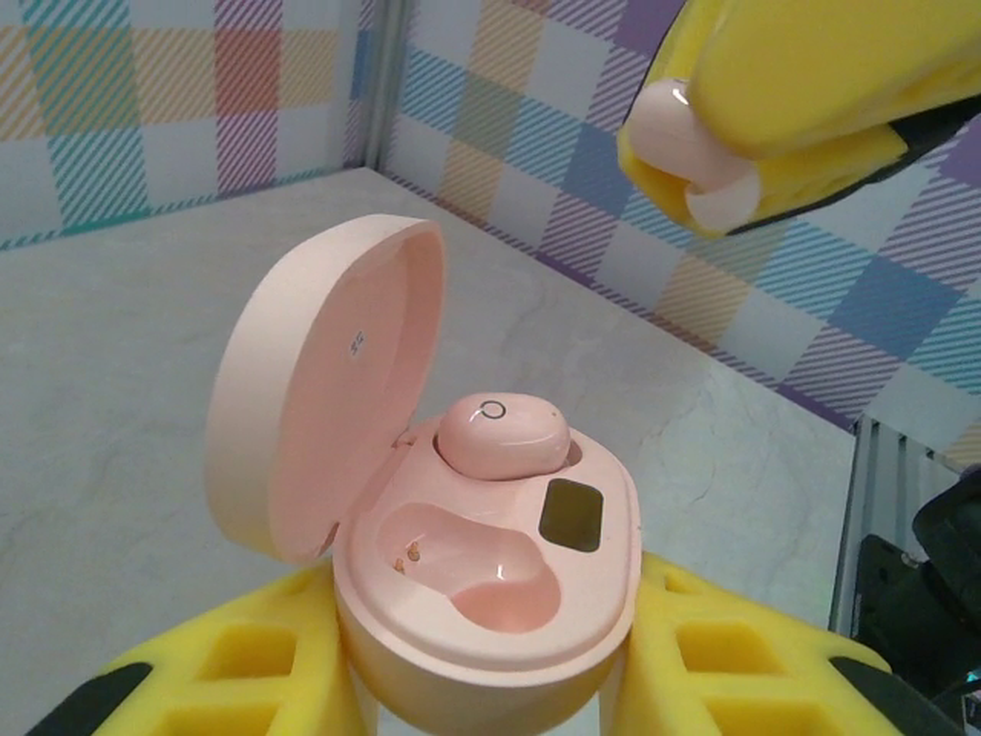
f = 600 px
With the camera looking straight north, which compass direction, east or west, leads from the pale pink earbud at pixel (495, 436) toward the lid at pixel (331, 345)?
west
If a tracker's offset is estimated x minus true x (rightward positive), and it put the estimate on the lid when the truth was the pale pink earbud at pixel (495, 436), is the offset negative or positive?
negative
